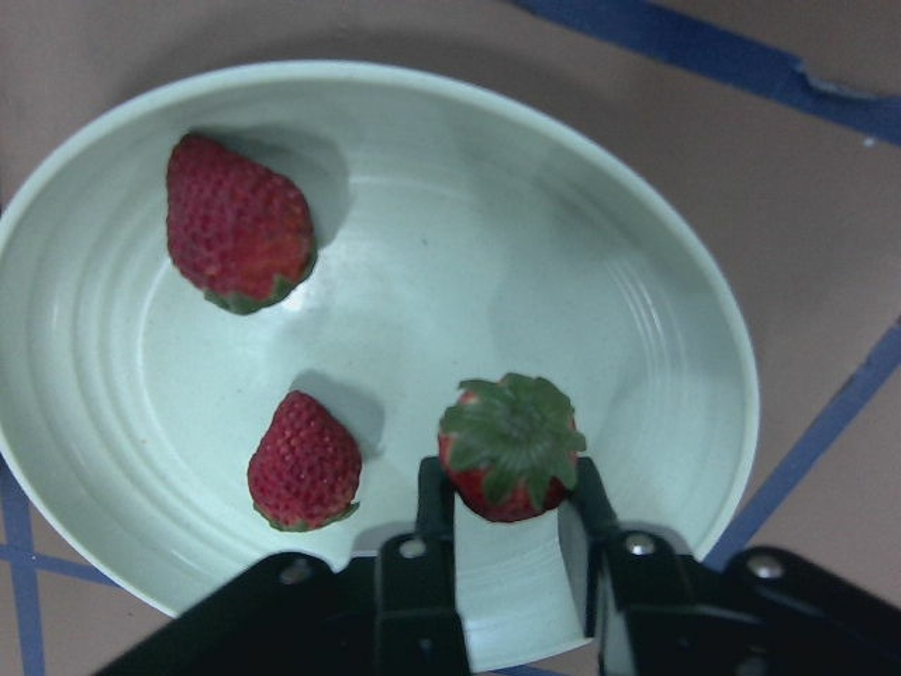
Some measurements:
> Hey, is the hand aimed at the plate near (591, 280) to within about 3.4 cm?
No.
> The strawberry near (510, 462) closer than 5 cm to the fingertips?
Yes.
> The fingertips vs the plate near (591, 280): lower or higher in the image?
The fingertips are lower in the image.
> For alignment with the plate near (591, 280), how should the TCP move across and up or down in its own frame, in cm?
Move the gripper 1.9 cm to the right and 5.1 cm up.
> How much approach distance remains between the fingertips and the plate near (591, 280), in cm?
0.9 cm in the pointing direction.
